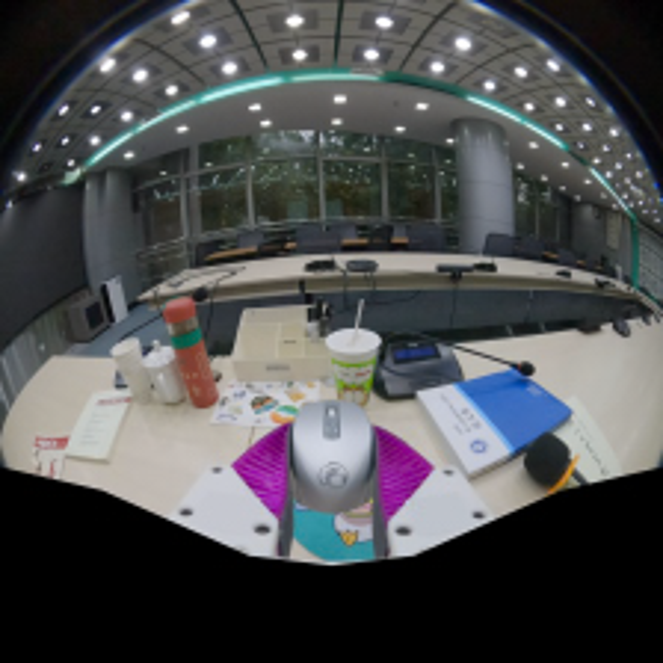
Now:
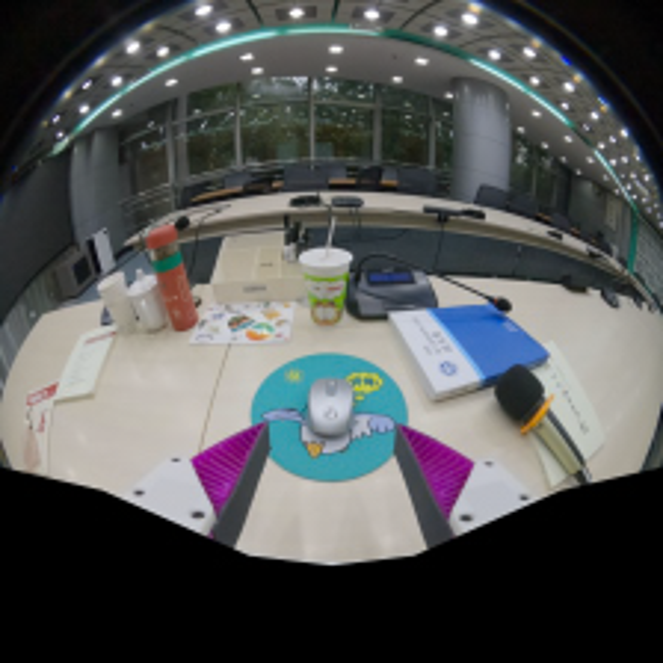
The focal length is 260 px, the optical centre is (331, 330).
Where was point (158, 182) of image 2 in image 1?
[172, 235]
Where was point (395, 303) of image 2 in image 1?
[421, 380]
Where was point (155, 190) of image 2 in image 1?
[169, 244]
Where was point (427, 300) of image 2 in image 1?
[452, 373]
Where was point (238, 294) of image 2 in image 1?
[260, 372]
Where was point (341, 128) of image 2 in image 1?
[349, 184]
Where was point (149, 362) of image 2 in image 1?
[168, 438]
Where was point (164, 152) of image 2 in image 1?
[177, 205]
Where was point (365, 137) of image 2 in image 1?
[372, 192]
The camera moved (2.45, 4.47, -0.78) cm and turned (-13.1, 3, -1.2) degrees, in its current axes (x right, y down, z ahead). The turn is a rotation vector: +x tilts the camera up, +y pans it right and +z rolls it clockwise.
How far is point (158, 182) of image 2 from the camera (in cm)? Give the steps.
In image 1: (172, 235)
Lens distortion: too large to triangulate
Estimated depth ≈ 356.3 cm
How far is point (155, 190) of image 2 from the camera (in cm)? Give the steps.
In image 1: (169, 244)
Lens distortion: too large to triangulate
Estimated depth ≈ 366.2 cm
